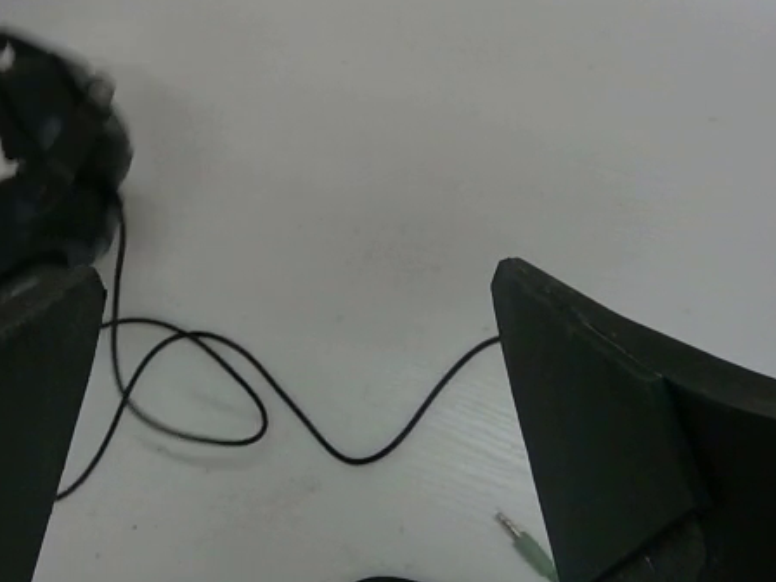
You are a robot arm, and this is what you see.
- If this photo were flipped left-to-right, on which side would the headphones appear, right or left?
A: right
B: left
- A
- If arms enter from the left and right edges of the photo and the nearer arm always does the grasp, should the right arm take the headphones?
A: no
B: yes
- A
